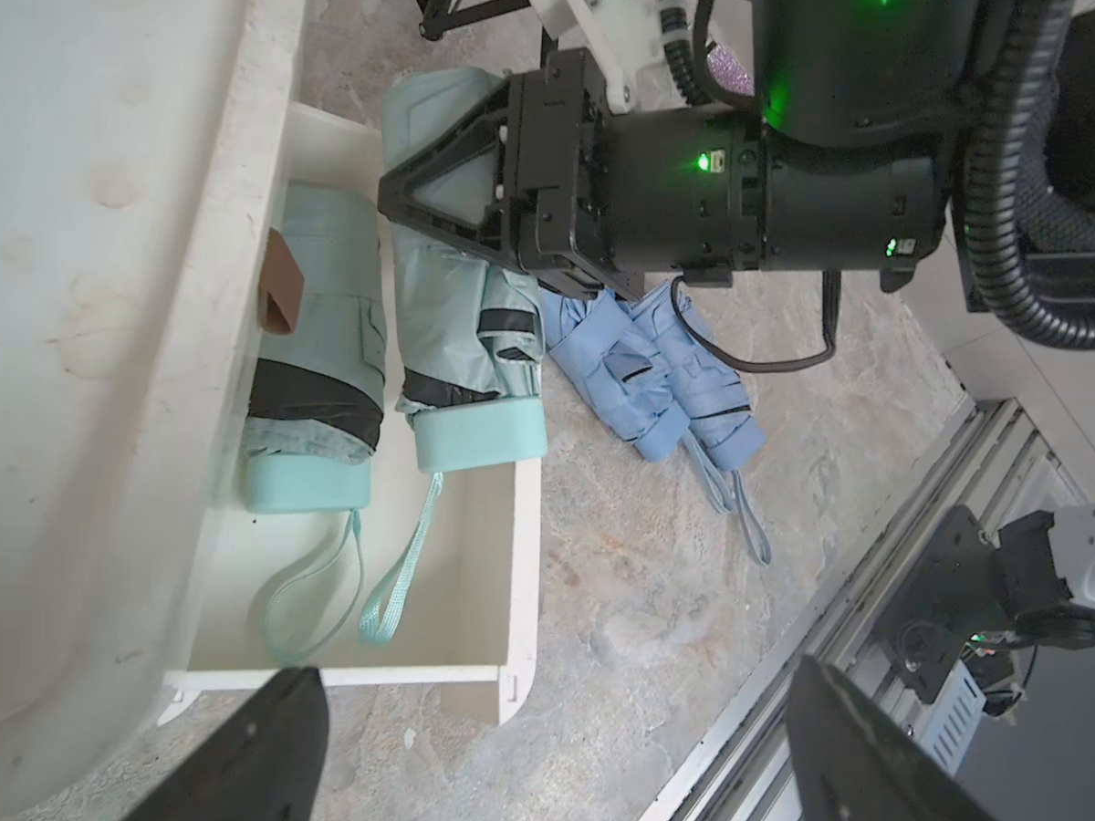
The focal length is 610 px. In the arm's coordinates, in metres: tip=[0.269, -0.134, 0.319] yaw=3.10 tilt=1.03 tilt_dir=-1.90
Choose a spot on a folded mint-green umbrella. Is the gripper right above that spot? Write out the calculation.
Folded mint-green umbrella: at (464, 304)
Where the gripper would land: (435, 689)
Gap right in the image ≈ 0.009 m
Gap up in the image ≈ 0.129 m
Image right, in the arm's axes = (cos(yaw), sin(yaw)) = (cos(3.10), sin(3.10)) = (-0.999, 0.042)
Image up, in the arm's axes = (-sin(yaw), cos(yaw)) = (-0.042, -0.999)
Move = gap right × image right + gap up × image up = 0.009 × (-0.999, 0.042) + 0.129 × (-0.042, -0.999) = (-0.014, -0.128) m
Goal = tip + move = (0.269, -0.134) + (-0.014, -0.128) = (0.255, -0.262) m
Length of the move = √((-0.014)² + (-0.128)²) = 0.129 m
Lined up (within 0.02 m)? 0.129 ≥ 0.02, so no
